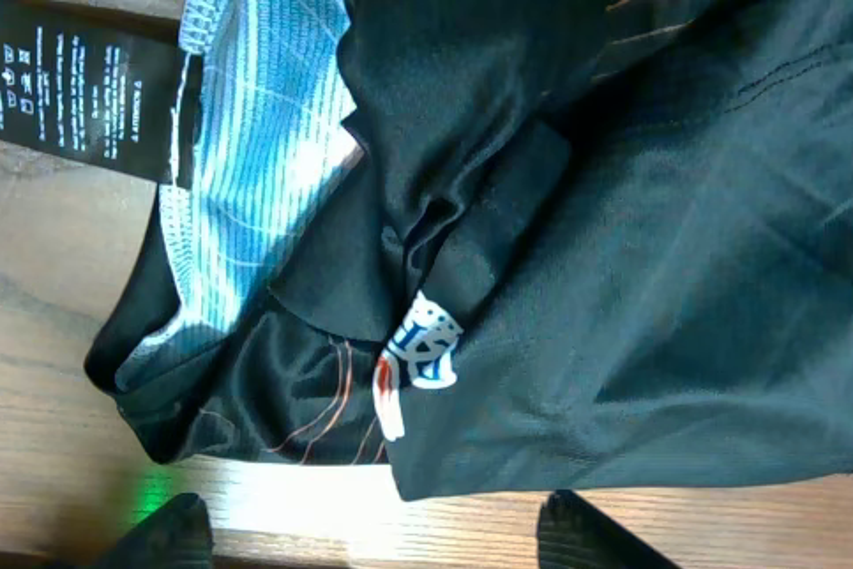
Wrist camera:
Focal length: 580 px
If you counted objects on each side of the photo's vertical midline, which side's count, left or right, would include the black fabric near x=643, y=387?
Right
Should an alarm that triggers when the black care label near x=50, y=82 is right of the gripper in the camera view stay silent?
Yes
